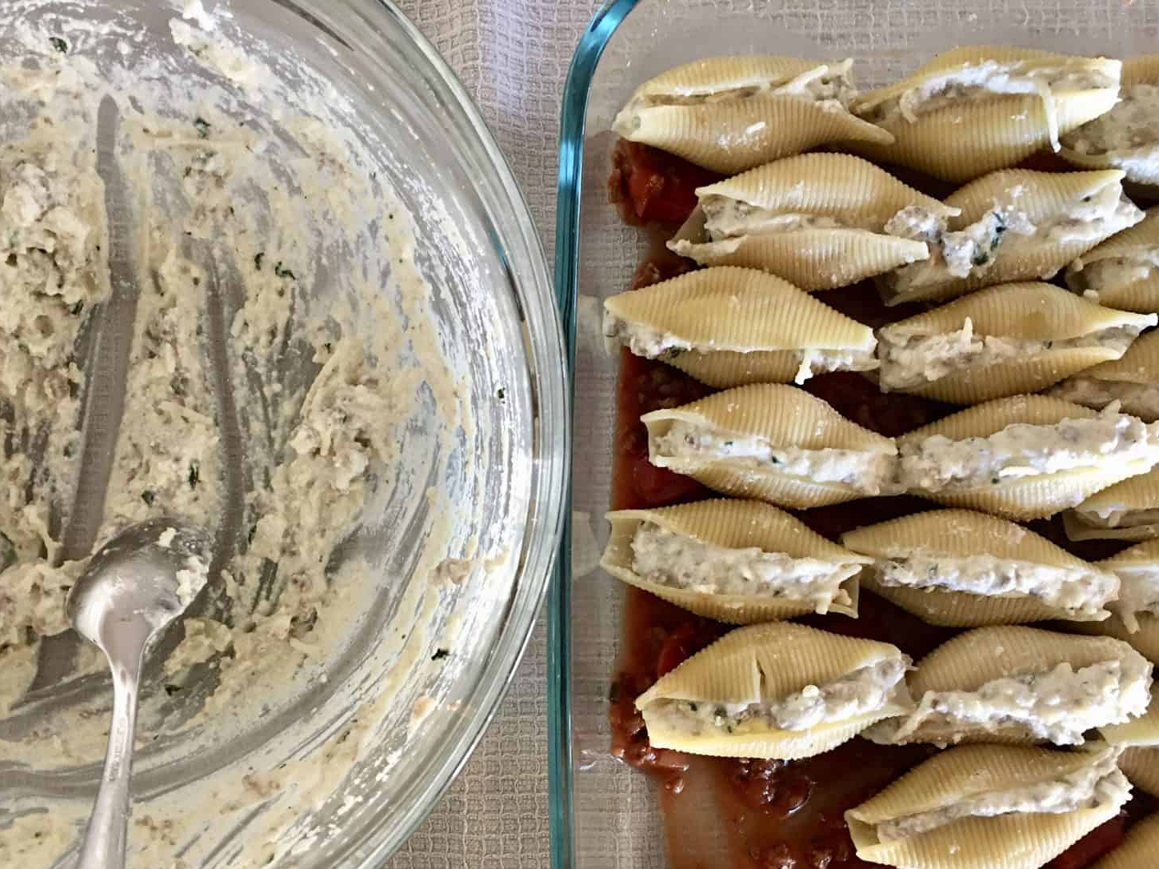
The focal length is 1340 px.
Let me know the depth of the diced tomato piece at pixel (655,184). (Unit: inches)
12.8 in

Let me know the depth of point (1069,662). (Unit: inches)
12.2 in

Let me know the depth of the jumbo pasta shell at pixel (805,222). (Unit: inches)
12.5 in

Let me know the depth of the stuffed pasta shell at pixel (1020,689). (Unit: inches)
12.0 in

Let me know the depth of point (954,490). (Unit: inches)
12.5 in

